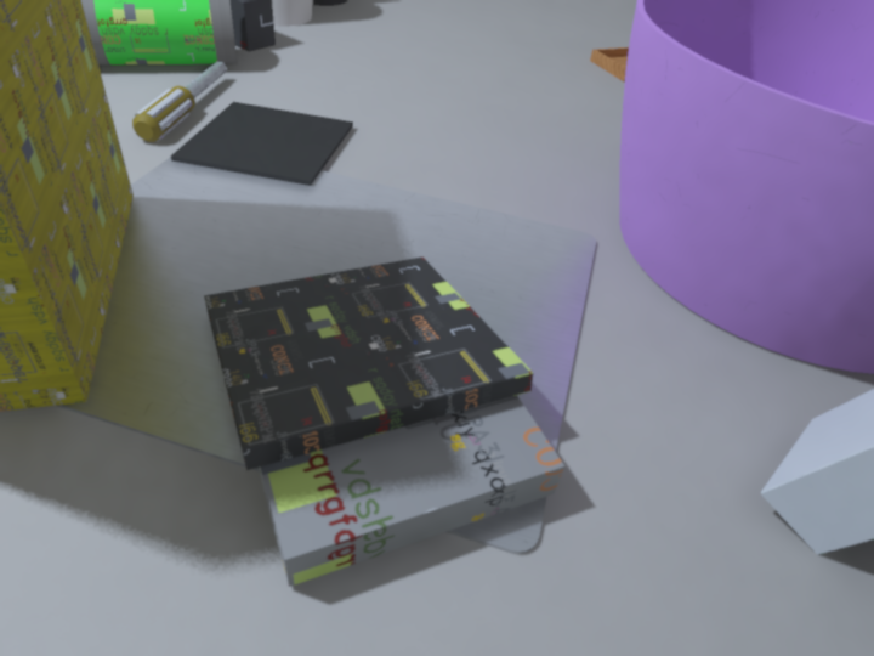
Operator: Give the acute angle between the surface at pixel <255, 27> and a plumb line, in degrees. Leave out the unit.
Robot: 0
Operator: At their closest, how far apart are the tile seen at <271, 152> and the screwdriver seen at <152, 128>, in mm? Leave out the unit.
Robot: 16
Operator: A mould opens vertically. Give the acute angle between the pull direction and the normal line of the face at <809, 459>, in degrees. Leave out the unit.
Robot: 70
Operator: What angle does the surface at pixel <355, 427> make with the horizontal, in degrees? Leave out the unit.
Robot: 78
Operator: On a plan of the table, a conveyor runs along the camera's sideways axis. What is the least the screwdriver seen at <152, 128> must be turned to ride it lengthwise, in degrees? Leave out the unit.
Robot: 81
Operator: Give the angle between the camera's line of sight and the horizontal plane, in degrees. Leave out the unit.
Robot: 42
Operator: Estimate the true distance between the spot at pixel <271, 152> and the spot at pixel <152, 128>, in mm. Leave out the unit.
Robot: 74
